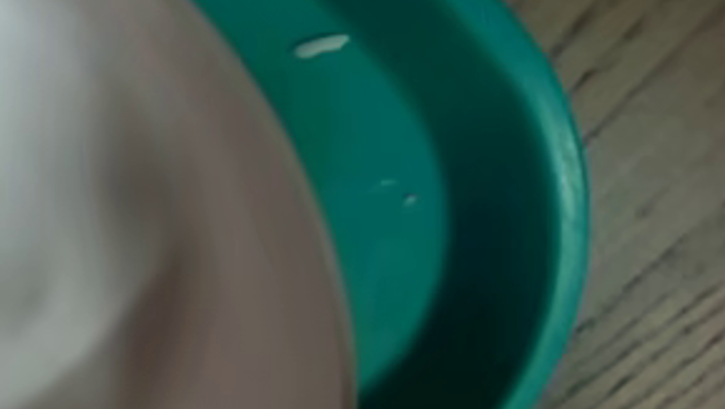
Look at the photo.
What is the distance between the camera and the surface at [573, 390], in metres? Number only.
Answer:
0.142
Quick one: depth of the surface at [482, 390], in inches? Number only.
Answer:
4.9
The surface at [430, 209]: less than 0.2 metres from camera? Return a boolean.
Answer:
true
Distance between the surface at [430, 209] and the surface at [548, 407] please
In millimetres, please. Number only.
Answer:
44
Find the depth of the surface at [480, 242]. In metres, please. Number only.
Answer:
0.123
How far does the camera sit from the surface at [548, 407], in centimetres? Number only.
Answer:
14.2
